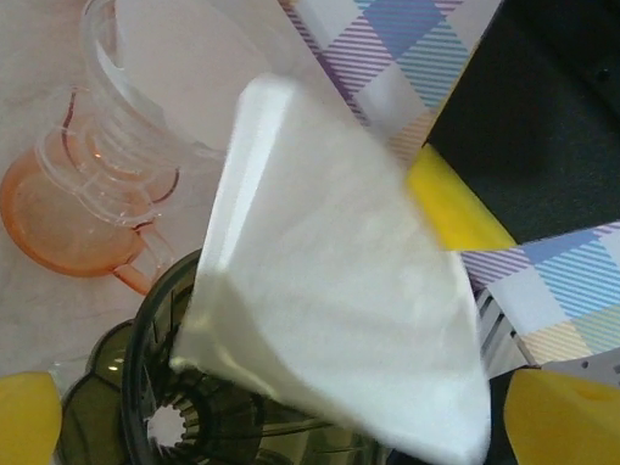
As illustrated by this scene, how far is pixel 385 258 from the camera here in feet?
0.48

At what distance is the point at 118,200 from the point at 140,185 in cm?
1.9

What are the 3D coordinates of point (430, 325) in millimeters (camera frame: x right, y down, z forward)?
(37, 28, 149)

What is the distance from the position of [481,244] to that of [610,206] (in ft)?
0.10

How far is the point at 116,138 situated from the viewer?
22.3 centimetres

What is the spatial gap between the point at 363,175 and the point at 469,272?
64.5 cm

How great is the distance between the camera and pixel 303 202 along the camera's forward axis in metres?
0.14

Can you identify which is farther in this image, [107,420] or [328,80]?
[328,80]

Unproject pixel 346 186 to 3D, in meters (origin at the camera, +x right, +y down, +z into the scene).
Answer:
(0.011, -0.014, 0.142)

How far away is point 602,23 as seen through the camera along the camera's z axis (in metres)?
0.10

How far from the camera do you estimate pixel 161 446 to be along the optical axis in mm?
203

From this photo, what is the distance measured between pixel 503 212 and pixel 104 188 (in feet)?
0.69

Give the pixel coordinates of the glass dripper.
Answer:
[111, 172]

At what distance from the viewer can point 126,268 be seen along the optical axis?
0.32 metres

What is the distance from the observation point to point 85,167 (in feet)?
0.83

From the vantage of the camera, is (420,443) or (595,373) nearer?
(420,443)

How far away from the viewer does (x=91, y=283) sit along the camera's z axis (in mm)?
323

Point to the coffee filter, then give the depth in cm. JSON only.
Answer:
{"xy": [334, 323], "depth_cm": 15.1}
